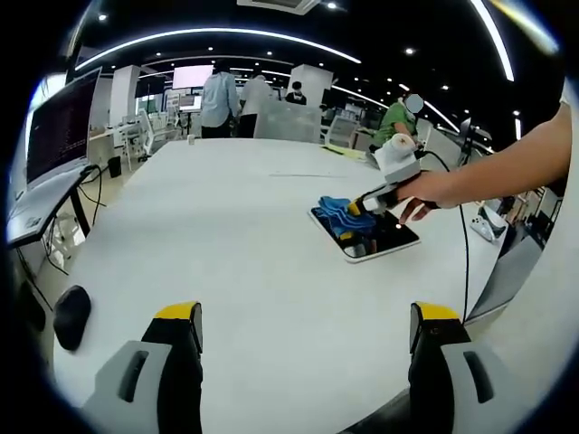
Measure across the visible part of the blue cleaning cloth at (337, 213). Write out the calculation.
Real size ≈ 12.4 cm
Endpoints: (319, 201), (365, 233)
Size in pixels = √((365 − 319)² + (233 − 201)²) = 56 px
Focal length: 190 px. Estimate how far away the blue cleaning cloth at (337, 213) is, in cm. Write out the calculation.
Distance from the camera = focal length × real size / size in pixels = 190 × 12.4 / 56 = 42.1 cm
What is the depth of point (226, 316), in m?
0.191
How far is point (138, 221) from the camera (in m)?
0.283
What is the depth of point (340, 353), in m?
0.173
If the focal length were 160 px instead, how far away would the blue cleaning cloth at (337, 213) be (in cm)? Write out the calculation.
Distance from the camera = focal length × real size / size in pixels = 160 × 12.4 / 56 = 35.4 cm
